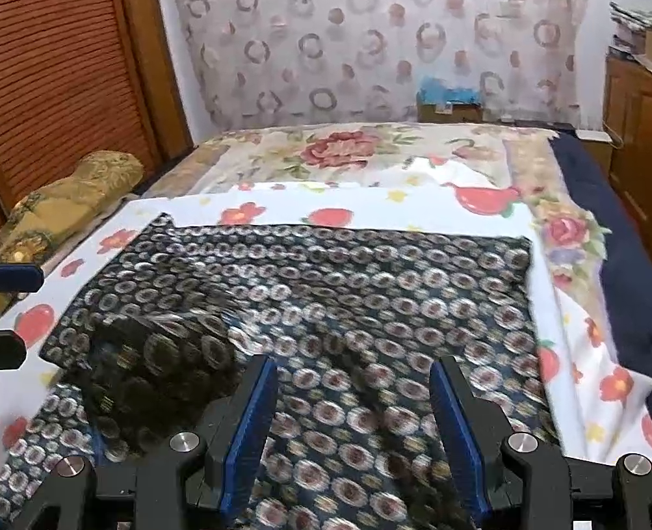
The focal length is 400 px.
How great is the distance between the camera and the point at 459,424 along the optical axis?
8.5 centimetres

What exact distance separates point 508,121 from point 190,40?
70.47 inches

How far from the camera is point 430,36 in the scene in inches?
65.42

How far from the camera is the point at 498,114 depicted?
5.749 feet

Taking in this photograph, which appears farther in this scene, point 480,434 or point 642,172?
point 642,172

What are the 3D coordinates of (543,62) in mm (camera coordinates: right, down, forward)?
(1015, -968, 1537)

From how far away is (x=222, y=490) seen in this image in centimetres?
6.8

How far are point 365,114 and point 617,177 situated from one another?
4.309 ft

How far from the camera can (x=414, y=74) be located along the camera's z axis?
1.798 meters

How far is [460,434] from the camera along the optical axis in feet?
0.269

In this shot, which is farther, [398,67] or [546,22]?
[398,67]

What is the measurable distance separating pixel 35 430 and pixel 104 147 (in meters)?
1.163

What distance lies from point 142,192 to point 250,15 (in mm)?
1256

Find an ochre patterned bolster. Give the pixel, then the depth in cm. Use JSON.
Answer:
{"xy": [56, 205], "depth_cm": 45.7}

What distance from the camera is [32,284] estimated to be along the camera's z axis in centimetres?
20.5

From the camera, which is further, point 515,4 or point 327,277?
point 515,4

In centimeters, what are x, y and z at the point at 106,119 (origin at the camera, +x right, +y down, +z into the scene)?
(-73.0, -47.1, 112.2)

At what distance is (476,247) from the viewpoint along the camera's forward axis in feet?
0.879
